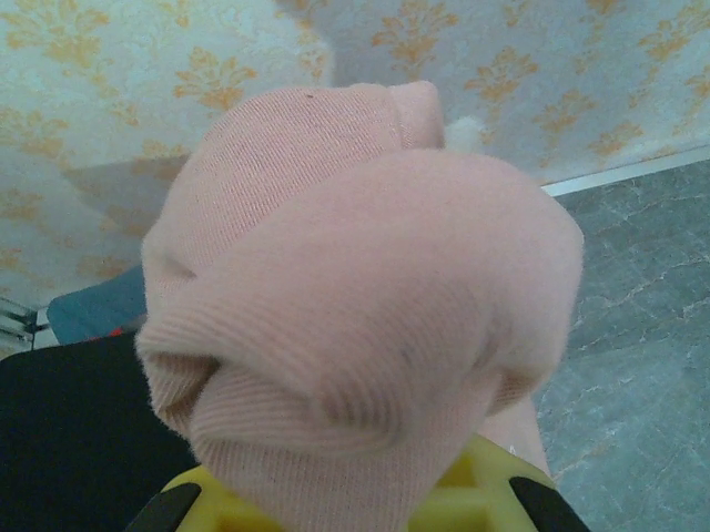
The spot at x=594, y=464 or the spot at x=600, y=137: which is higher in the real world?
the spot at x=600, y=137
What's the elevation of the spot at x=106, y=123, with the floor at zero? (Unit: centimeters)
approx. 22.1 centimetres
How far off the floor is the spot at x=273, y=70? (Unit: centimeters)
approx. 22.6 centimetres
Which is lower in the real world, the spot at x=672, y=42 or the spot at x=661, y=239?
the spot at x=661, y=239
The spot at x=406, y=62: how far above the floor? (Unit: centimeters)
approx. 20.2 centimetres
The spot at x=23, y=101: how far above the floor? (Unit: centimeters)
approx. 25.5 centimetres
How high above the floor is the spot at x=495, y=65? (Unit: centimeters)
approx. 17.7 centimetres
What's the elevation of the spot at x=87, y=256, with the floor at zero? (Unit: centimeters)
approx. 7.2 centimetres
